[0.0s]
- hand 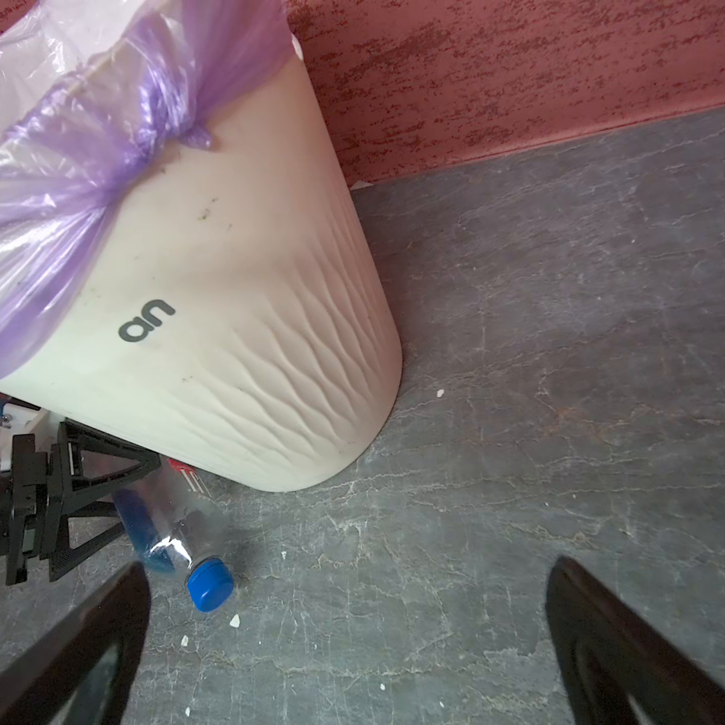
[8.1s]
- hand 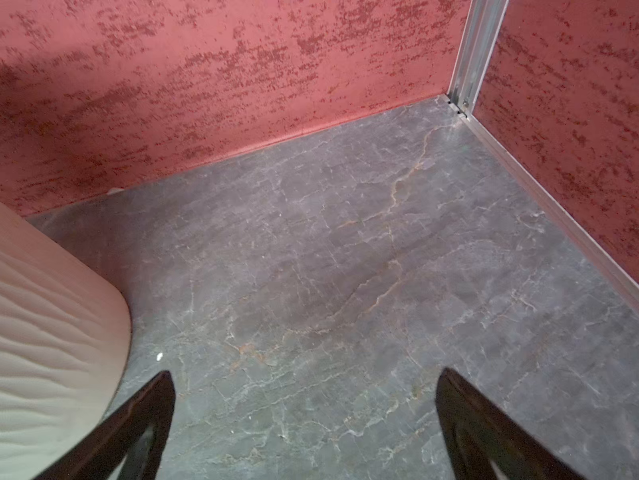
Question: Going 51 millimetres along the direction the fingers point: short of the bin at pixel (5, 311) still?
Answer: yes

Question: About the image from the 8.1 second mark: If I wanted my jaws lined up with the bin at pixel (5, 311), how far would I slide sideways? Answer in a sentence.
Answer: I'd say 203 millimetres to the left.

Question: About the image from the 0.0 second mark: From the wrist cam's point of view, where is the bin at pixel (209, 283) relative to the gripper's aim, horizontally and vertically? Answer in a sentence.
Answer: You'd go 53 millimetres to the left and 36 millimetres up.

